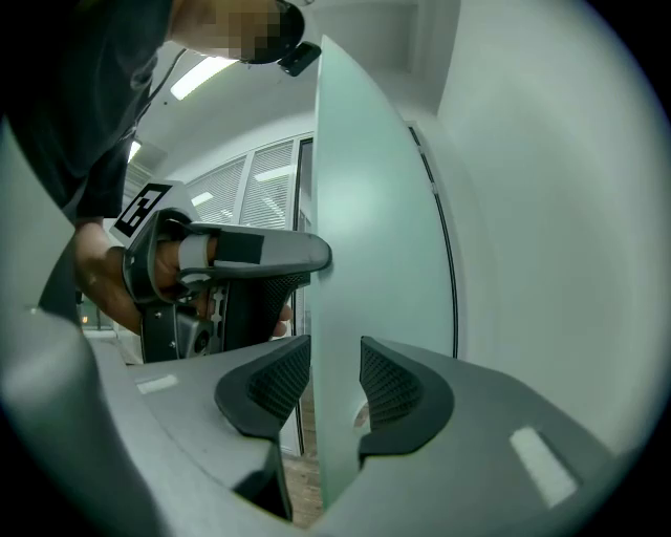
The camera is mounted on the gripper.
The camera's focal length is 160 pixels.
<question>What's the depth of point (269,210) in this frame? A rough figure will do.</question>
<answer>Looks like 91 cm.</answer>
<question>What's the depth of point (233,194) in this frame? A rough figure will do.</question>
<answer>Looks like 101 cm.</answer>
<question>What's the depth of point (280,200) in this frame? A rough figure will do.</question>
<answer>Looks like 91 cm.</answer>
